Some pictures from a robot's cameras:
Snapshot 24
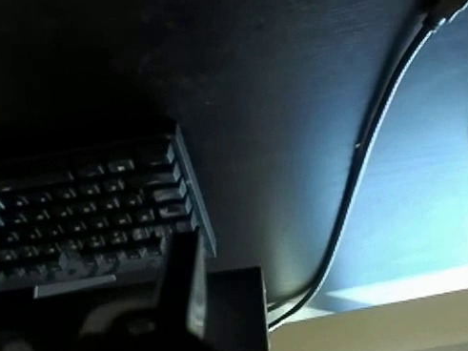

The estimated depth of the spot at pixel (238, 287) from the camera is 21.4 in.
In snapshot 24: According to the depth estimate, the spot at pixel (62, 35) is 18.5 in from the camera.
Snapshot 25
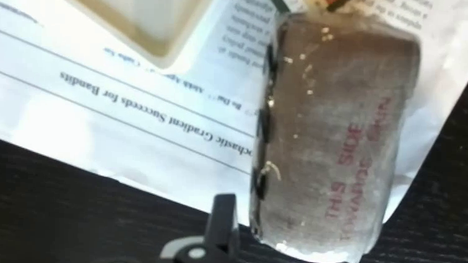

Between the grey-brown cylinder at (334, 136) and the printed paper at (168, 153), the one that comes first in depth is the grey-brown cylinder.
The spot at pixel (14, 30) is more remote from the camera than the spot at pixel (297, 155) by 1.8 in.
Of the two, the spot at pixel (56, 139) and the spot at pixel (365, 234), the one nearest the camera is the spot at pixel (365, 234).
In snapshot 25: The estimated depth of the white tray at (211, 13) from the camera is 6.9 in.
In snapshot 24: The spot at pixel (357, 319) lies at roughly 32.6 in from the camera.
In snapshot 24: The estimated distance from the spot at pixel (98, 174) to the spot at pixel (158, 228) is 3.0 in.
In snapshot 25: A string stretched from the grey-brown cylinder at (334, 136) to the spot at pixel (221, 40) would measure 2.6 in.
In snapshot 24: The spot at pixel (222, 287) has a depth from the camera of 21.4 in.
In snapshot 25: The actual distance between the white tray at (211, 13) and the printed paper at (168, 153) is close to 2.4 in.
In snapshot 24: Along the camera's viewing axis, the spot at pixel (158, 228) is 23.0 in out.
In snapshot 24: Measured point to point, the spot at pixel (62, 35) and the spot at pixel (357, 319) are 20.4 in apart.
